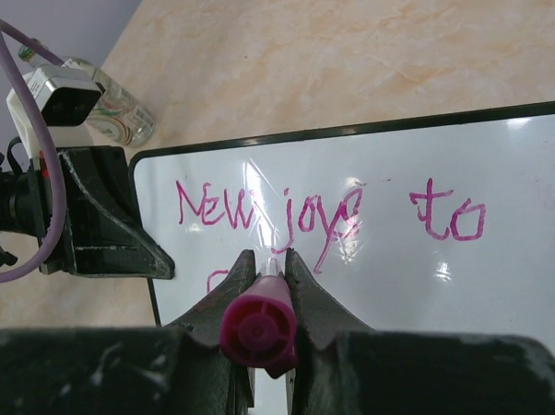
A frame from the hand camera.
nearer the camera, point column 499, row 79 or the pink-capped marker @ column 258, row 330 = The pink-capped marker @ column 258, row 330.
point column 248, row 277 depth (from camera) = 11.0 cm.
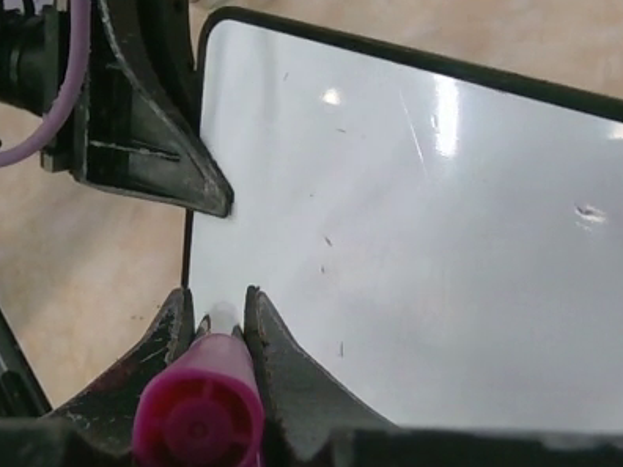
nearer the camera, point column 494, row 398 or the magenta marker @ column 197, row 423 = The magenta marker @ column 197, row 423.
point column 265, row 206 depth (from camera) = 27.9 cm.
